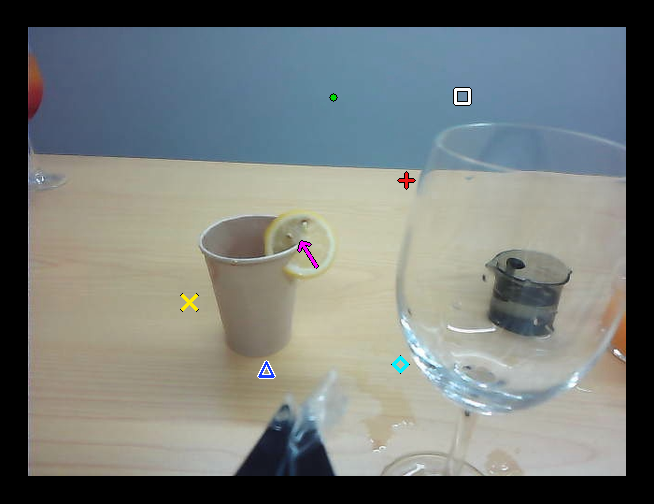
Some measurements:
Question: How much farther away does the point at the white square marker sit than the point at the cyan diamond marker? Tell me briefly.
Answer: Something like 36.8 cm.

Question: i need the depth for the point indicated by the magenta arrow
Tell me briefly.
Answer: The point indicated by the magenta arrow sits about 29.7 cm away.

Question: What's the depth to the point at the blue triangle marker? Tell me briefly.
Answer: It's 31.7 cm away.

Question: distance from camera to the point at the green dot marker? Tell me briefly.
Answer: It's about 70.0 cm away.

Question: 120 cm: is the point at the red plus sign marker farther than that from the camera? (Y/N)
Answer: N

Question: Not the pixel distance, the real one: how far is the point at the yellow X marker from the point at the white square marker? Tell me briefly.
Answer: roughly 54.7 cm

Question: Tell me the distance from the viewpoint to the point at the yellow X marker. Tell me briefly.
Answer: I'd estimate 38.8 cm.

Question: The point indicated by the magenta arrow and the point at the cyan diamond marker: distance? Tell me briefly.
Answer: That's roughly 12.2 cm.

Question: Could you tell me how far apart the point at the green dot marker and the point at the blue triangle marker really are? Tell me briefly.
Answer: ~51.7 cm

